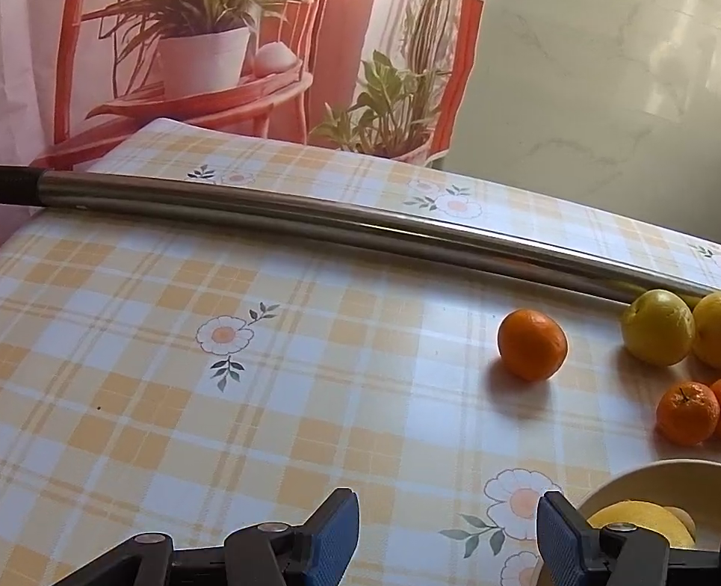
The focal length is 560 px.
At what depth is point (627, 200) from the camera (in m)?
1.411

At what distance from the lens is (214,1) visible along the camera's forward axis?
610 mm

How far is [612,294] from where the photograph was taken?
346 millimetres

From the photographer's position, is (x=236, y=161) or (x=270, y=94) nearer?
(x=236, y=161)

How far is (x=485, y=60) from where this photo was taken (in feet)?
4.140

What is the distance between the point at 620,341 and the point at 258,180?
0.970ft

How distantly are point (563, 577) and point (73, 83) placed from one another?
0.634 m

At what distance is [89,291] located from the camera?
12.25 inches

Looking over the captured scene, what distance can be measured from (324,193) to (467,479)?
0.265 meters

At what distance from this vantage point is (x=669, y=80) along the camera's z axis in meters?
1.197

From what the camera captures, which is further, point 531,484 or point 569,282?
point 569,282

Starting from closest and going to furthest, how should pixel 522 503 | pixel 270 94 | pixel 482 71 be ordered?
pixel 522 503
pixel 270 94
pixel 482 71

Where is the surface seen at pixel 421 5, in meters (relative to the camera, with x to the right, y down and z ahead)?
(0.091, -0.528, 0.925)

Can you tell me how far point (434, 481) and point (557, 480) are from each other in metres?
0.059

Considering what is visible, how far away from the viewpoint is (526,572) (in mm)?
198

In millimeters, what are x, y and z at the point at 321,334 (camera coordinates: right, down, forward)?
(-21, 22, 302)

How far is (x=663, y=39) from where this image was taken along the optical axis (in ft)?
3.746
